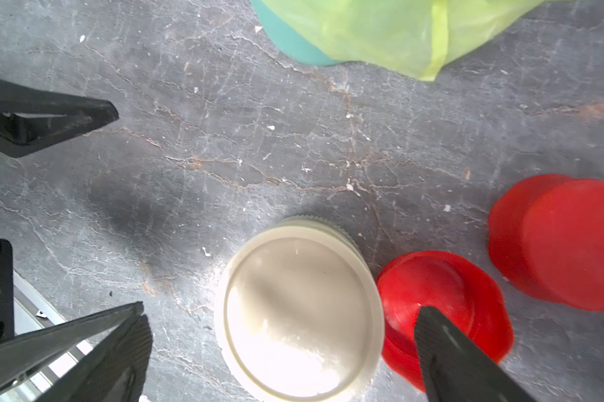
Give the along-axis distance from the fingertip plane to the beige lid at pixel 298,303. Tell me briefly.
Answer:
Roughly 0.030 m.
